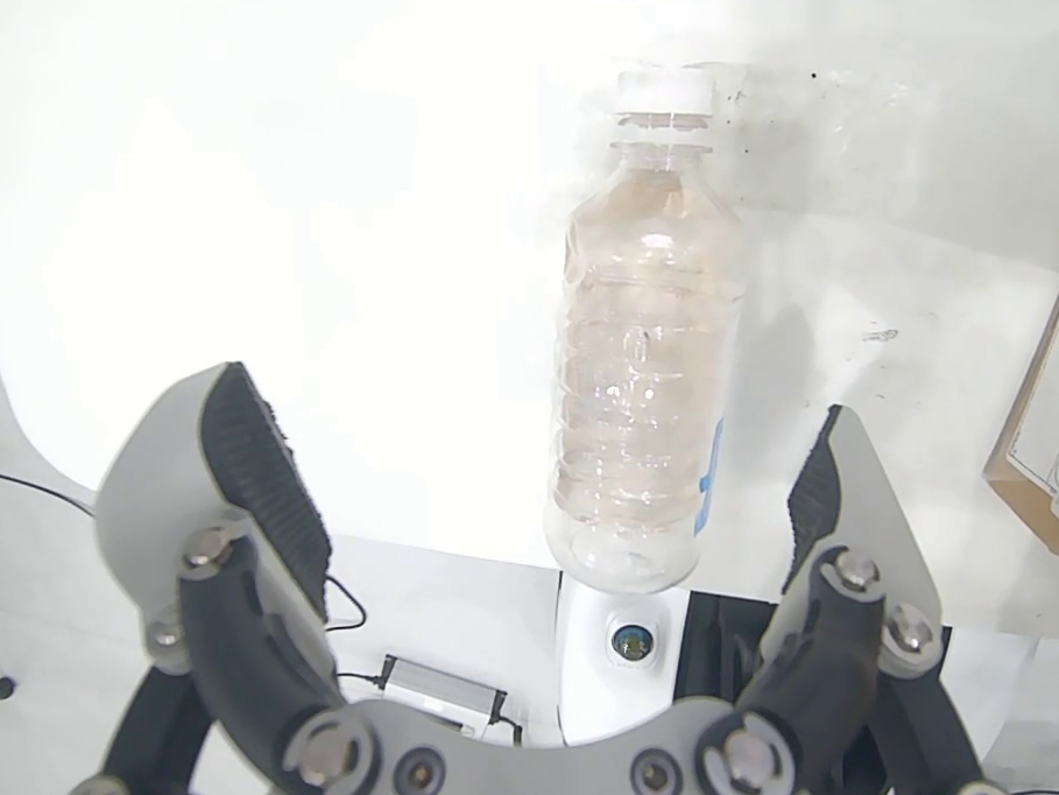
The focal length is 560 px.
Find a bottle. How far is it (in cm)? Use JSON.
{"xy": [652, 268], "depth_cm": 17.1}
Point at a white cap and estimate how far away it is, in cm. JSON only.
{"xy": [684, 93], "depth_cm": 15.8}
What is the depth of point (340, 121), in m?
0.212
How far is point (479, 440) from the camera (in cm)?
26.7
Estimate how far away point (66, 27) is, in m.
0.207
